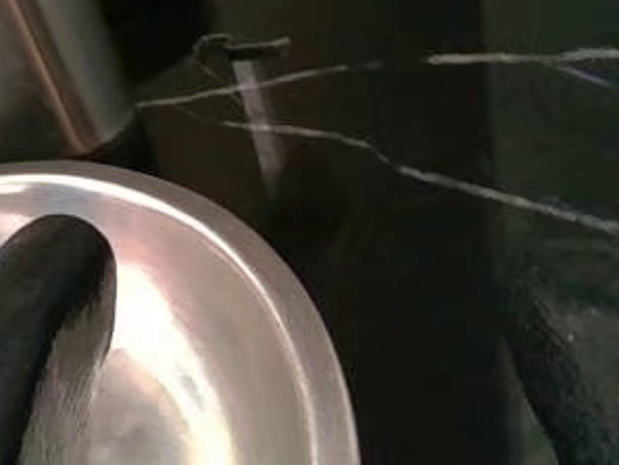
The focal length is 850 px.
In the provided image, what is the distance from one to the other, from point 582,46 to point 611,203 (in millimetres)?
71

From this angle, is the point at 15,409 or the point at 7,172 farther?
the point at 7,172

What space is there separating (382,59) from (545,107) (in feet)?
0.191

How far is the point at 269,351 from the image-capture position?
0.137m

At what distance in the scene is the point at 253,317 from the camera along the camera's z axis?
0.472ft

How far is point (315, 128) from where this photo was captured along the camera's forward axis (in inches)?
9.44

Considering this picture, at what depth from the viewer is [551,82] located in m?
0.234

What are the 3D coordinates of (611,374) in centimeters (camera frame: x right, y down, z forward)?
(2.7, 1.3, 7.8)

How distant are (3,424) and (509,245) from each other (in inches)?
5.62

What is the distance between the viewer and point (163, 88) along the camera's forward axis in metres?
0.281

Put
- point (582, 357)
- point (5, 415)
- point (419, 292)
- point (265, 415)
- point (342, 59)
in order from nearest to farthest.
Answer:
1. point (5, 415)
2. point (582, 357)
3. point (265, 415)
4. point (419, 292)
5. point (342, 59)

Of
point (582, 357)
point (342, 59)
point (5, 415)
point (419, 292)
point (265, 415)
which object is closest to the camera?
point (5, 415)

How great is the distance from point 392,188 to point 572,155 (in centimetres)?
4.2

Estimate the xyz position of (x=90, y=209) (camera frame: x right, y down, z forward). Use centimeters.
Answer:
(-4.9, -0.5, 18.4)

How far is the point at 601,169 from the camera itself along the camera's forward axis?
0.201 meters

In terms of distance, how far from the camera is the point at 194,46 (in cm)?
30.3

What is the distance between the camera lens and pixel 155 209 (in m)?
0.169

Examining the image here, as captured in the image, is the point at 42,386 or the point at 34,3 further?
the point at 34,3

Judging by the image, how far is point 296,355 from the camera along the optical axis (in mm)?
126

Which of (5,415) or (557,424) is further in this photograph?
(557,424)

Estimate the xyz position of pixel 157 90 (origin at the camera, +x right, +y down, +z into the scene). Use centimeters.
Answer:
(-5.2, -4.8, 28.0)

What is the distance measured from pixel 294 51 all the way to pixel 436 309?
0.449 feet

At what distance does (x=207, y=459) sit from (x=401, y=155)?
0.104 m
